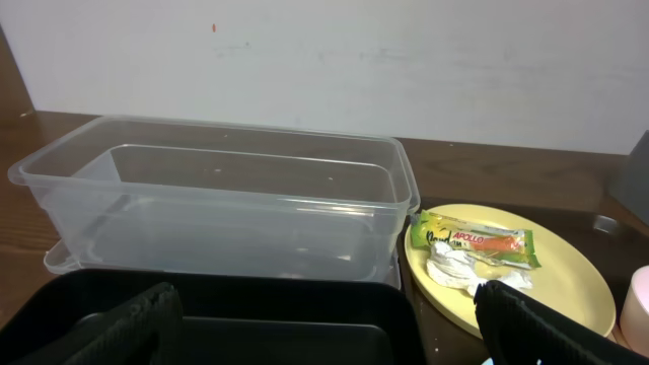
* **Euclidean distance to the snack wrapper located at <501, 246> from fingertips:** 12.4 in
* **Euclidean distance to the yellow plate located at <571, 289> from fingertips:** 12.9 in
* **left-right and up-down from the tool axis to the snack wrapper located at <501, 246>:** right: 7.3 in; down: 5.5 in
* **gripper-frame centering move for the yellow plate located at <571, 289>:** right: 9.3 in; down: 6.2 in
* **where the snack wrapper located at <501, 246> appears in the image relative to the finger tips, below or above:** above
